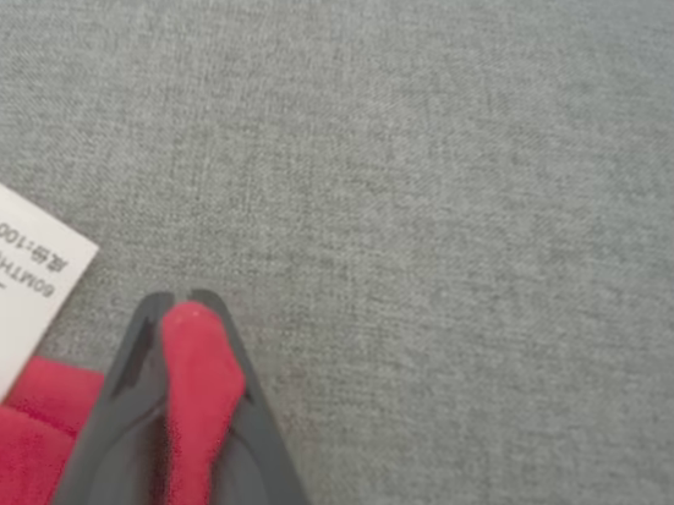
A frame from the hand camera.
Input: How far is the point at [574, 440] from me, looking through this camera, in m?
Output: 0.105
Input: Let me know whether the point at [641, 484] is farther from the camera than 0.22 m. Yes or no?
Output: No.
Input: Which of the point at [456, 373] and the point at [272, 438] is the camera farther from?
Output: point at [456, 373]
Input: Taking 0.087 m as the threshold, is the point at [547, 20] beyond it from the camera? Yes or no?
Output: Yes.
Input: Estimate the real-world distance between the point at [288, 379] and the point at [456, 373]. Give it in m.
Output: 0.029
Input: how far apart the point at [547, 20] and the point at [574, 440]
Give it in m.
Output: 0.106
Input: Looking at this photo, what's the depth of the point at [288, 379], in m?
Output: 0.099
